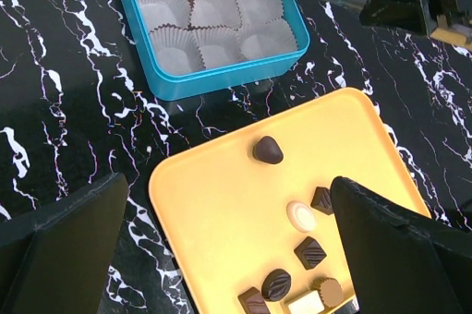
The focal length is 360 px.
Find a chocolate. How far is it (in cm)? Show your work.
Location: (251, 300)
Edges: (245, 313), (265, 303)
Apparent size = √((265 - 245)² + (313 - 303)²) = 22 px
Real size ≈ 2.2 cm
Depth = focal length × real size / apparent size = 360 × 2.2 / 22 = 36.0 cm
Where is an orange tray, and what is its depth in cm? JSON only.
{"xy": [220, 201], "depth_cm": 38.8}
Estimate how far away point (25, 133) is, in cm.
35.3
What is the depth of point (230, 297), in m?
0.364
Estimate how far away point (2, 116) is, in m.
0.351
